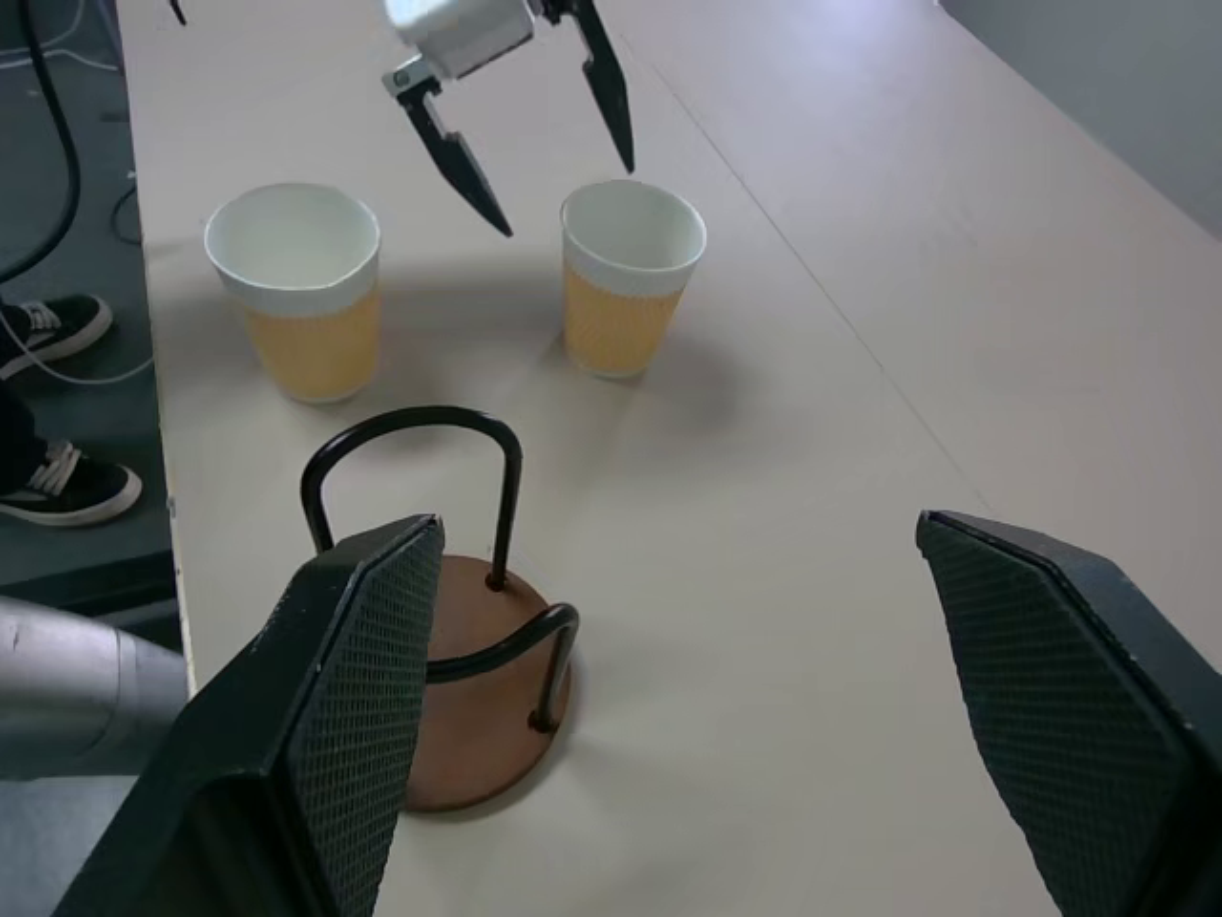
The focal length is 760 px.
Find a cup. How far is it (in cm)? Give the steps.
Location: (291, 247)
Endpoints: (292, 184), (292, 396)
Span in the image = 396 - 184 = 212 px
True span: about 10.0 cm
Distance = focal length * true span / span in the image = 760 * 10.0 / 212 = 35.8 cm
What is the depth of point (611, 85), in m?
0.336
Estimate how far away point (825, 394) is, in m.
0.450
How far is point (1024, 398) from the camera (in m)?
0.479
